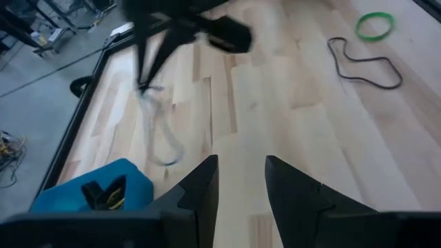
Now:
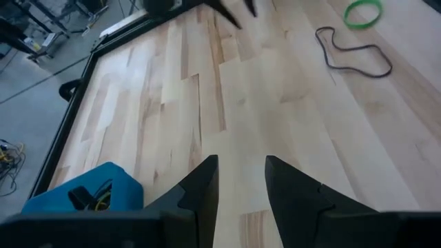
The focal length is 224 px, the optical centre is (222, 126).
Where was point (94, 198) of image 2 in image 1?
[106, 193]
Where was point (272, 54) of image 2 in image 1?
[284, 61]
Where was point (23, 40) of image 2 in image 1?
[30, 35]
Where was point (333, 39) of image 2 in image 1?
[345, 50]
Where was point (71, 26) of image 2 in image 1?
[78, 22]
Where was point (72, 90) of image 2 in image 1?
[83, 86]
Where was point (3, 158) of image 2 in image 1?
[4, 150]
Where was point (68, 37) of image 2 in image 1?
[75, 33]
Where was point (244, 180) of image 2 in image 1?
[255, 181]
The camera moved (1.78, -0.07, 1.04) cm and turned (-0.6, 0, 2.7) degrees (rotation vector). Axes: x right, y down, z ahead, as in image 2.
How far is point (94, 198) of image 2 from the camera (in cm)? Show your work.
Match in image 1: (106, 193)
Lens distortion: small
Corrected for the turn = (106, 193) rotated by (0.6, 0, -2.7) degrees = (110, 196)
Parallax in x = 110 − 94 = 16 px
Pixels from centre = 110 − 222 = -112 px
Depth = (focal length × move right − pixels from centre × move ahead) / parallax = (224 × 1.78 − (-112) × 1.04) / 16 = (398.72 − (-116.48)) / 16 = 515.2 / 16 = 32.2 cm
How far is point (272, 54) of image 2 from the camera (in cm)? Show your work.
Match in image 1: (284, 61)
Lens distortion: small
Corrected for the turn = (284, 61) rotated by (0.6, 0, -2.7) degrees = (281, 56)
Parallax in x = 281 − 272 = 9 px, too small to triangulate
Depth by eye ≈ 38.7 cm
